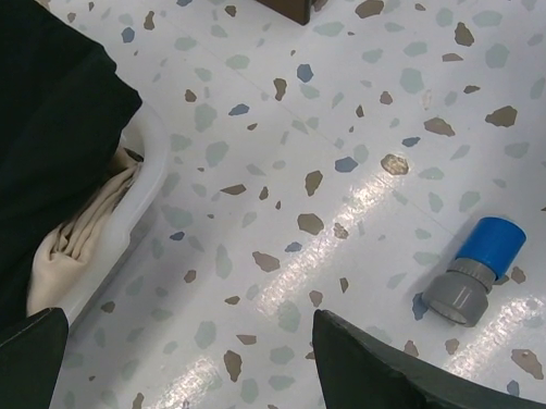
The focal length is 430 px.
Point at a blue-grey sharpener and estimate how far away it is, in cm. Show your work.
Position in the image: (457, 294)
Edge pixels: (444, 316), (508, 221)
Span in the image = √((508 − 444)² + (316 − 221)²) = 115 px
Physical span ≈ 6.7 cm
Depth = focal length × physical span ÷ span in the image = 430 × 6.7 ÷ 115 = 25.1 cm
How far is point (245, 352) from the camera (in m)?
0.288
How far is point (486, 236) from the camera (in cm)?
25.0
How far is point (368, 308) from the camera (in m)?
0.278
